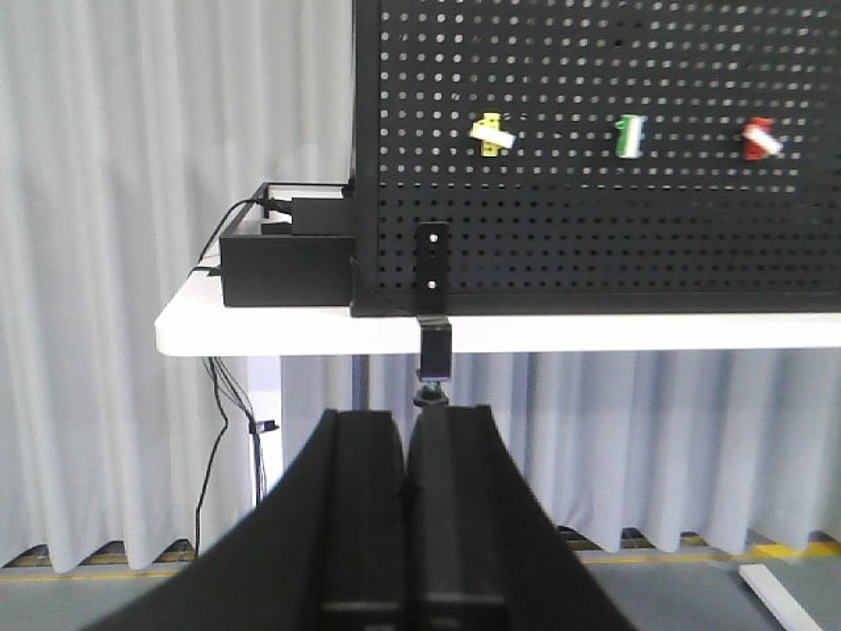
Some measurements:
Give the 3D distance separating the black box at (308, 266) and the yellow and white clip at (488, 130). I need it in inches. About 8.6 in.
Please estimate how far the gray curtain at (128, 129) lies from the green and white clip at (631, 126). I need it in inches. About 40.3 in.
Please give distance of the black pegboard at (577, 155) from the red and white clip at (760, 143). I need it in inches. About 6.6 in.
